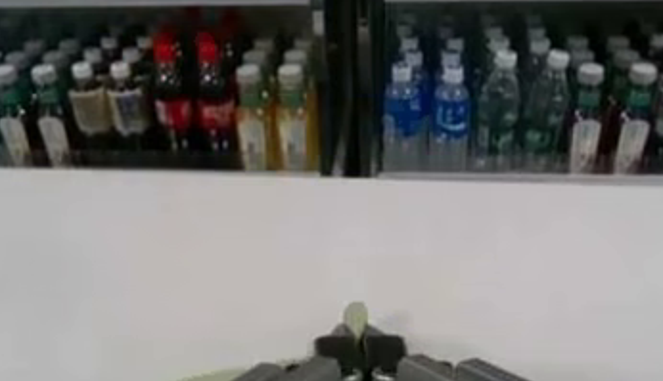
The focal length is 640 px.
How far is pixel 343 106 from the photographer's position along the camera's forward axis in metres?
0.988

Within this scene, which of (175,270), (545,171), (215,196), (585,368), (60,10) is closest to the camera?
(585,368)

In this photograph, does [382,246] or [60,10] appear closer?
[382,246]

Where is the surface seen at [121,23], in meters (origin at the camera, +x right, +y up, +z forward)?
(-0.411, 0.325, 1.259)

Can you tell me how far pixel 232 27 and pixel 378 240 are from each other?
3.092ft

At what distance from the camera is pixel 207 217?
299 millimetres

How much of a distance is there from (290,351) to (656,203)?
7.43 inches

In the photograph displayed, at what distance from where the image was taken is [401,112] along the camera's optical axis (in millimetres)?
1030

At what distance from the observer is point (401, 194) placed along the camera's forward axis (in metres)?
0.309

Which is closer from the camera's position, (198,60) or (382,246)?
(382,246)

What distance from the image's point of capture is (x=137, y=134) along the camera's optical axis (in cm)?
111.4

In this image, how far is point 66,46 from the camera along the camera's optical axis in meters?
1.185

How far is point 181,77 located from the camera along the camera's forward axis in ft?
3.502

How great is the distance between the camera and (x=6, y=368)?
0.736 feet

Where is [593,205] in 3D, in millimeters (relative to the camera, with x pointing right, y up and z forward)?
(124, -7, 297)

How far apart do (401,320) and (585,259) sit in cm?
8.7

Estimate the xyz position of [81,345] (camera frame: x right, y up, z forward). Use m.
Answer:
(-0.092, -0.057, 0.233)

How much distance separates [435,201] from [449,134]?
754mm

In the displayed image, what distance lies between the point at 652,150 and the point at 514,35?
30.6 centimetres

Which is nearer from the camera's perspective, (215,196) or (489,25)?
(215,196)

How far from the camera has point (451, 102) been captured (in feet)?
3.335

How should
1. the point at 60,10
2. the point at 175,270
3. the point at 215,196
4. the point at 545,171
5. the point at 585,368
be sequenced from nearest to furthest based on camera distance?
the point at 585,368 → the point at 175,270 → the point at 215,196 → the point at 545,171 → the point at 60,10

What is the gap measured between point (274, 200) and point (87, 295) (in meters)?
0.097
